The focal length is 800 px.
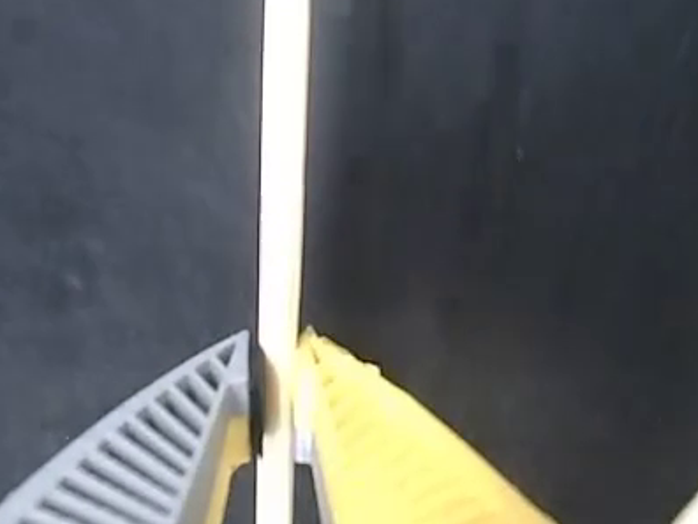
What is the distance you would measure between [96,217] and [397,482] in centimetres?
7.1

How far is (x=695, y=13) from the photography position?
127 millimetres

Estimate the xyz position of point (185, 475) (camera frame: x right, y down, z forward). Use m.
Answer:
(-0.020, 0.026, 0.098)

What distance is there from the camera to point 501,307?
14.3 centimetres

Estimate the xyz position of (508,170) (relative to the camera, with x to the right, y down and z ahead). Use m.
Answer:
(0.027, -0.015, 0.135)

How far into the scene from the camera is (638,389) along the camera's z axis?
0.148 metres

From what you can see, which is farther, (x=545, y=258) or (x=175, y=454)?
(x=545, y=258)

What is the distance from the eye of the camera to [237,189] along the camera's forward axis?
0.445 feet

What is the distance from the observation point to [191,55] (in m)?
0.128

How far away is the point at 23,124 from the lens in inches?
5.19

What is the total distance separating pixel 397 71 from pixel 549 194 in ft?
0.108

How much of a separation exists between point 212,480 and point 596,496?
8.2 cm

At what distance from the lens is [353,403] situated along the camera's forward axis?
115 mm

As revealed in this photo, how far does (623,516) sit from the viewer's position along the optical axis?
6.14 inches

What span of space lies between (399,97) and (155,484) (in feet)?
0.233

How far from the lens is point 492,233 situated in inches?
5.46

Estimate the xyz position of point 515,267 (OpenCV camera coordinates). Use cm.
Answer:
(2.9, 0.1, 14.1)

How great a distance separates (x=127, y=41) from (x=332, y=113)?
35 mm

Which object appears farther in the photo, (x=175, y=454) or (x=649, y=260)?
(x=649, y=260)

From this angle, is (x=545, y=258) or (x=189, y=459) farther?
(x=545, y=258)

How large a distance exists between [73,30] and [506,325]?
0.293 feet
